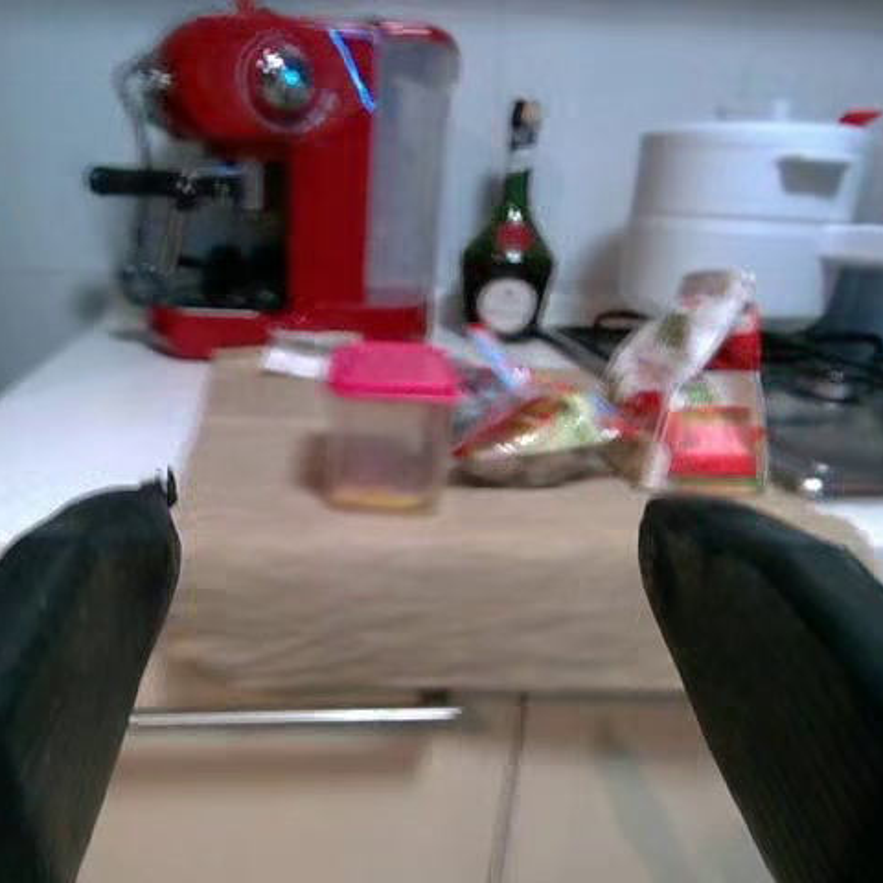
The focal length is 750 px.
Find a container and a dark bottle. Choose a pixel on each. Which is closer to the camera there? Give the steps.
Container: at (394, 390), depth ~ 35.1 cm
Dark bottle: at (504, 258), depth ~ 75.6 cm
Depths: 35.1 < 75.6
Closer: container
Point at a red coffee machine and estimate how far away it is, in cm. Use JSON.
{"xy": [317, 114], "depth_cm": 60.5}
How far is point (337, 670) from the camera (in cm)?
35.2
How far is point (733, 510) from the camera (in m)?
0.09
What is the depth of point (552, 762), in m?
0.42
